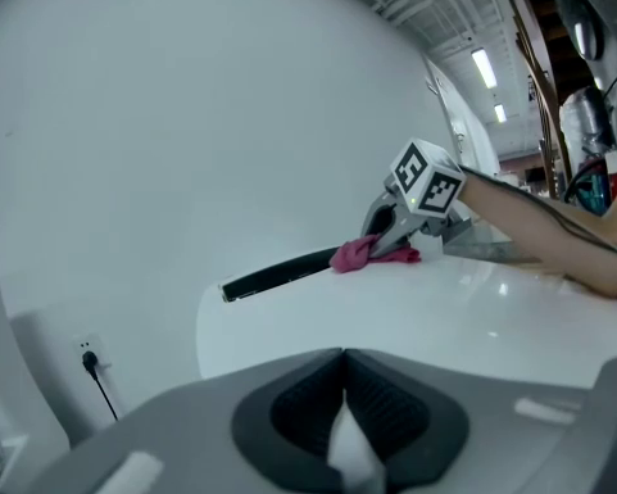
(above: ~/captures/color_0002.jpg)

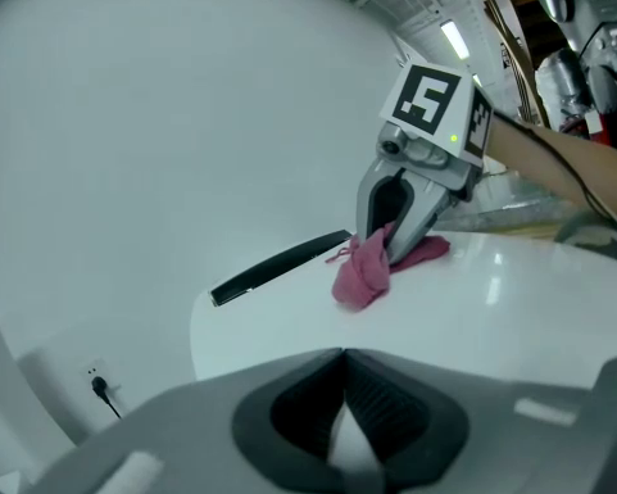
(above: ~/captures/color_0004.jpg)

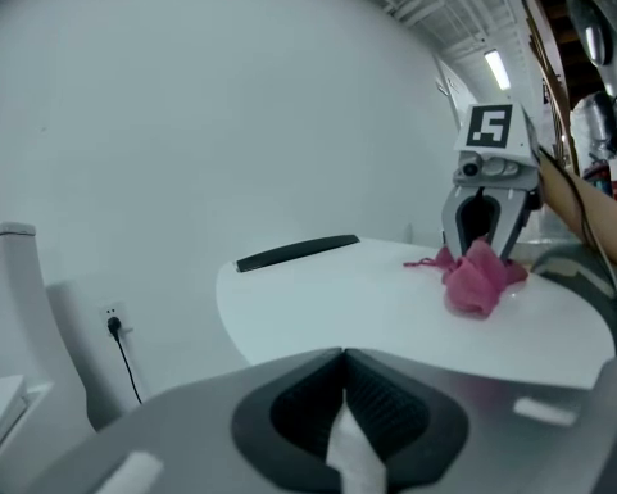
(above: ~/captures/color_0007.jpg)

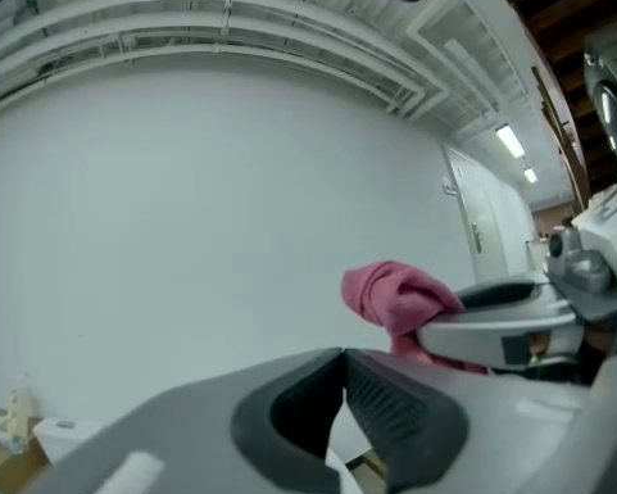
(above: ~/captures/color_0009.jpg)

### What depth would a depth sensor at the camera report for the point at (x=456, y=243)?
About 1.506 m

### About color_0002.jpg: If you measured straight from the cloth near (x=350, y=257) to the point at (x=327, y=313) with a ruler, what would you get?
About 0.121 m

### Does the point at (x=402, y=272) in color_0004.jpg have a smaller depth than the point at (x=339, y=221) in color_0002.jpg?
Yes

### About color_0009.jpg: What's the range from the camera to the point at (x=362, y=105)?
About 1.367 m

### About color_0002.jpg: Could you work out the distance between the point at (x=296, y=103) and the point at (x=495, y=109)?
About 5.397 m

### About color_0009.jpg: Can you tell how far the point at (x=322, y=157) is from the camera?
About 1.115 m

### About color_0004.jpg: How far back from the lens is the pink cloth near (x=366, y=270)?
About 0.161 m

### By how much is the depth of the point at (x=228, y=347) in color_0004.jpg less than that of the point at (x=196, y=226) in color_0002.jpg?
0.299 m

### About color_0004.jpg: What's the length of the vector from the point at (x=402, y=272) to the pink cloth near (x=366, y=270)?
About 0.064 m

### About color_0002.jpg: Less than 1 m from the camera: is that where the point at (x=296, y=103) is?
Yes

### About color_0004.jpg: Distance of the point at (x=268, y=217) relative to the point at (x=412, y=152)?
About 0.480 m

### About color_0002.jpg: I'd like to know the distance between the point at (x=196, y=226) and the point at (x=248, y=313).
About 0.350 m

